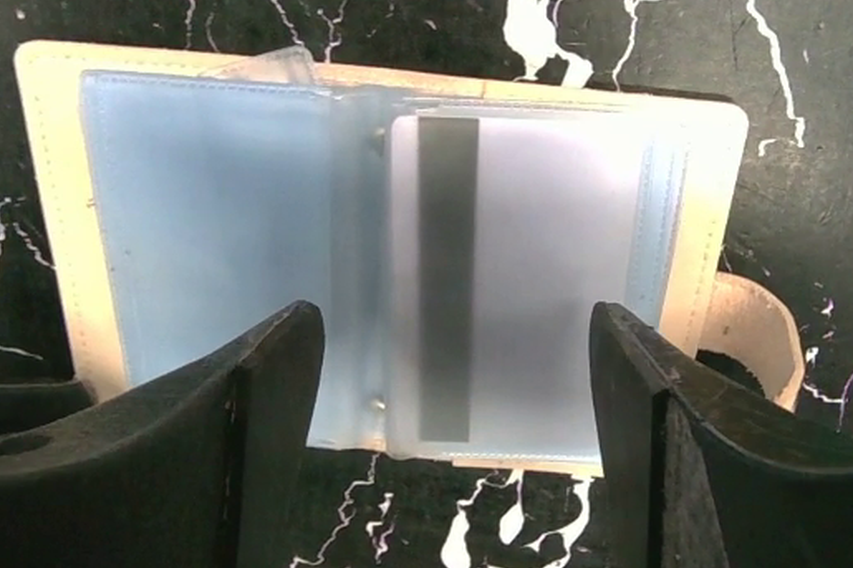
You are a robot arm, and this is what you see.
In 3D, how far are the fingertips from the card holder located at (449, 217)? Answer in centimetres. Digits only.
2.7
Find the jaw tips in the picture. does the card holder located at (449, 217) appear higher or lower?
higher
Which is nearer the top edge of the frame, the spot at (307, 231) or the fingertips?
the spot at (307, 231)
